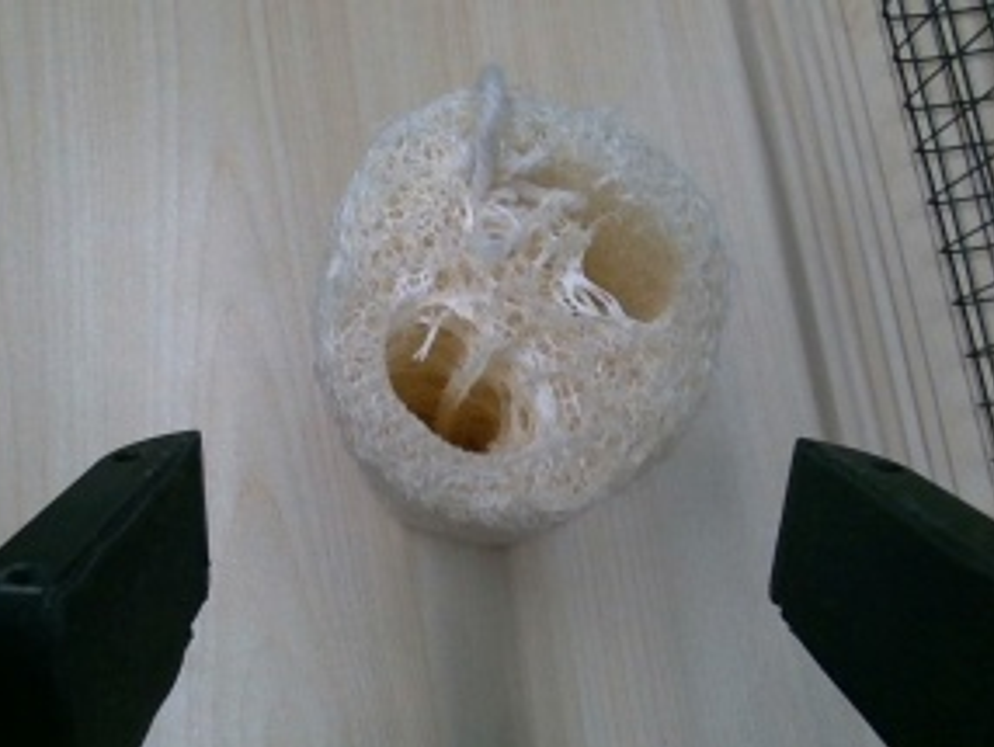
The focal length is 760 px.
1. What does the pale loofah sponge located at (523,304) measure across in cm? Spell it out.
six centimetres
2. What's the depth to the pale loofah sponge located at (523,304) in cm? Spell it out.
eleven centimetres
